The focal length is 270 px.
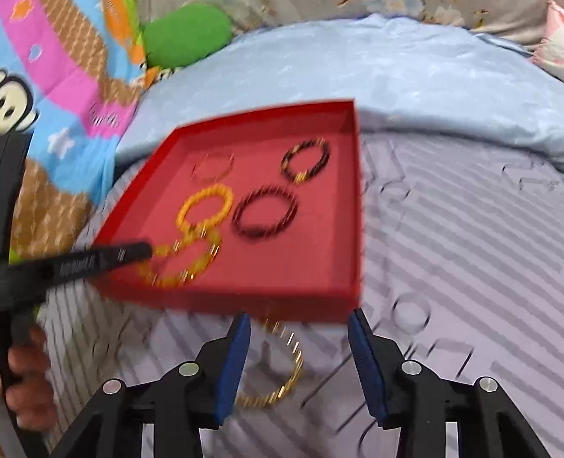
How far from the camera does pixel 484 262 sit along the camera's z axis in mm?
162

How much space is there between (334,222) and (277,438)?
0.554 ft

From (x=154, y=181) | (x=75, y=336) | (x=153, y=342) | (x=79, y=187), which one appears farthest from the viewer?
(x=79, y=187)

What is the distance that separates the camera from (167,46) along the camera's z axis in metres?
0.706

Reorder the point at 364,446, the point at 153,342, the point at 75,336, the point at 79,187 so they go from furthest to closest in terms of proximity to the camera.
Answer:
the point at 79,187 > the point at 75,336 > the point at 153,342 > the point at 364,446

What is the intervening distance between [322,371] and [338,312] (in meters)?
0.041

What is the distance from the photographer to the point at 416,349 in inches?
5.49

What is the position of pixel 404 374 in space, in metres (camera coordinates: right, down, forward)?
(0.037, 0.044, 0.067)

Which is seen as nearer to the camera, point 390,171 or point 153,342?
point 153,342

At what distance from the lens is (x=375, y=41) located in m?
0.543

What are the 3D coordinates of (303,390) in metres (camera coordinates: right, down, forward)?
(0.012, 0.098, 0.142)

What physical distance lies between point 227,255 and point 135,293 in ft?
0.278

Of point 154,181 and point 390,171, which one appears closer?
point 390,171

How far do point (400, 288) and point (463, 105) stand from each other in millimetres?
272

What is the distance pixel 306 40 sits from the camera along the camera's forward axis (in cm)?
64.0

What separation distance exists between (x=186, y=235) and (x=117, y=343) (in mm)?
123

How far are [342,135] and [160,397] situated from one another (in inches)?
12.21

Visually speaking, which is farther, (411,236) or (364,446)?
(411,236)

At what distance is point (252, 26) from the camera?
84.2cm

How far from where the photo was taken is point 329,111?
11.24 inches

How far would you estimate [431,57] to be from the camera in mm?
418

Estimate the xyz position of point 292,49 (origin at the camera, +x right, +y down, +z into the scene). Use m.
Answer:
(0.019, -0.460, 0.572)

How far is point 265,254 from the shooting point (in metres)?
0.215
